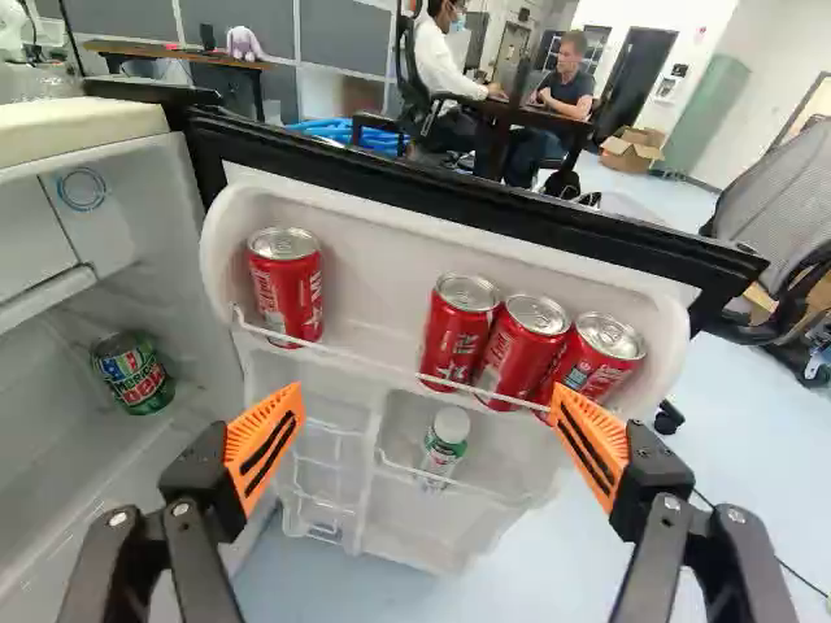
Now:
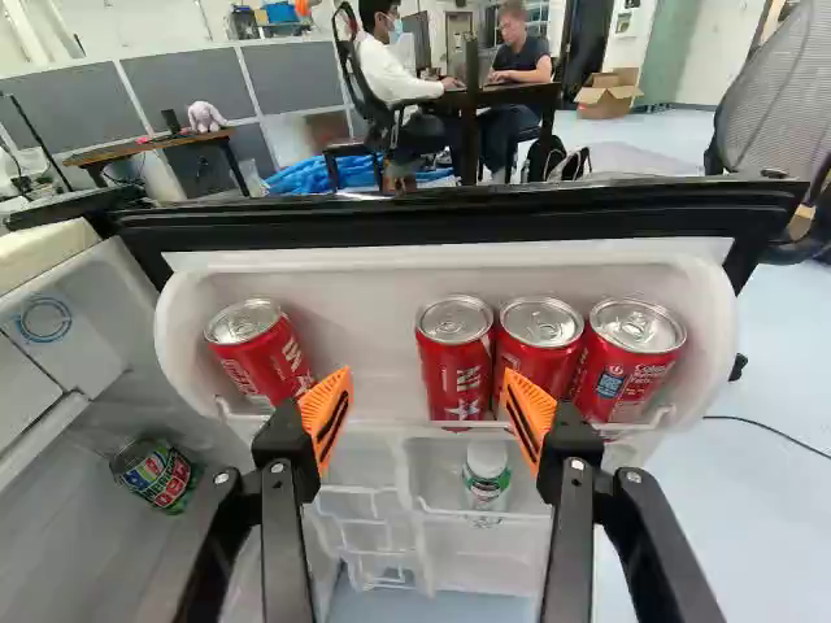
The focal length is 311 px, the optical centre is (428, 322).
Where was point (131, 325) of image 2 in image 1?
[164, 219]
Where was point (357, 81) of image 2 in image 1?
[406, 58]
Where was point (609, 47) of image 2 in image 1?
[646, 106]
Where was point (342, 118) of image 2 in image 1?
[379, 90]
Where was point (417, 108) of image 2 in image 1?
[456, 104]
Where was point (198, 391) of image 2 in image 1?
[221, 293]
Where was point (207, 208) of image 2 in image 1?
[279, 133]
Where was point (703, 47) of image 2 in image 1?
[728, 133]
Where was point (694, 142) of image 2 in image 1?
[694, 217]
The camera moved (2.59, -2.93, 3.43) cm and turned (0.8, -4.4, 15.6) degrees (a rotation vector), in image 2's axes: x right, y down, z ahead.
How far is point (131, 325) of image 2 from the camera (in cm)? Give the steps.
Same point in image 1: (164, 219)
Lens distortion: small
Corrected for the turn = (164, 219) rotated by (-0.8, 4.4, -15.6) degrees = (187, 297)
Disparity in x = 187 − 131 = 56 px
Pixels from centre = 187 − 428 = -241 px
Depth = (focal length × move right − pixels from centre × move ahead) ÷ disparity = (311 × 2.59 − (-241) × 3.43) ÷ 56 = (805.49 − (-826.63)) ÷ 56 = 1632.12 ÷ 56 = 29.1 cm
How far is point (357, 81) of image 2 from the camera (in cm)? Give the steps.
Same point in image 1: (406, 58)
Lens distortion: small
Corrected for the turn = (406, 58) rotated by (-0.8, 4.4, -15.6) degrees = (362, 80)
Disparity in x = 362 − 357 = 5 px, too small to triangulate
Depth by eye ≈ 189.0 cm
